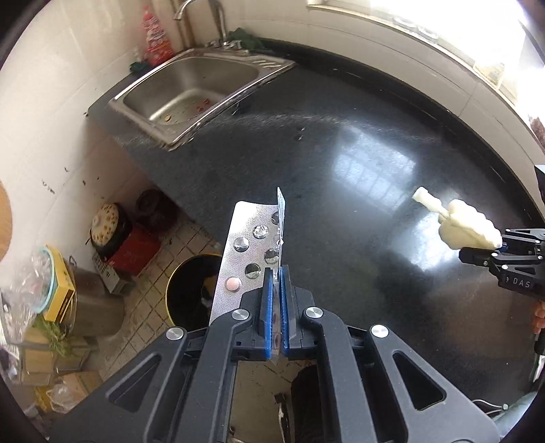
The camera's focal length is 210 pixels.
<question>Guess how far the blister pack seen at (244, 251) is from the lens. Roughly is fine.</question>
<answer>Around 0.14 m.</answer>
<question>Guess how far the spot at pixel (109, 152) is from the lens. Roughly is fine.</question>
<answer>Around 0.72 m.</answer>
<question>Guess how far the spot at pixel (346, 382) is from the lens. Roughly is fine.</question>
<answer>Around 0.04 m.</answer>
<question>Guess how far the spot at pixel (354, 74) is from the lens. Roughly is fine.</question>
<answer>Around 0.40 m.</answer>
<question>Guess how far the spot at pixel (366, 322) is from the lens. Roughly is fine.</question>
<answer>Around 0.20 m.</answer>
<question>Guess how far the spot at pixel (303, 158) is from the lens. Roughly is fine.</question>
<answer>Around 0.29 m.</answer>
